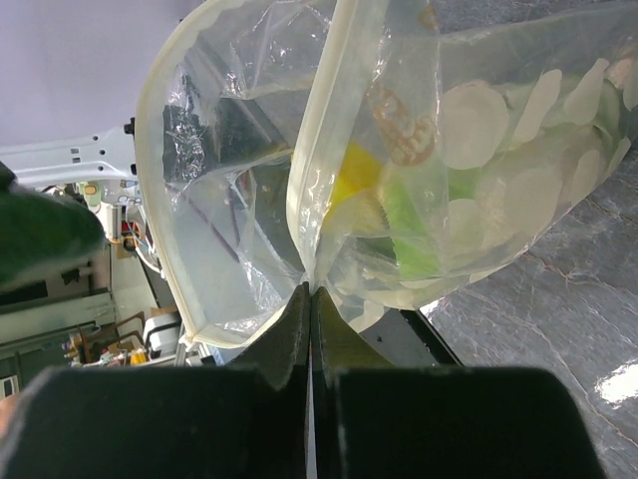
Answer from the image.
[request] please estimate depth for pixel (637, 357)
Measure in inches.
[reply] 8.9 in.
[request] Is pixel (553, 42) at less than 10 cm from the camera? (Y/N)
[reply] N.
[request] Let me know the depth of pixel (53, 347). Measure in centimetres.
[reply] 447.5 cm.
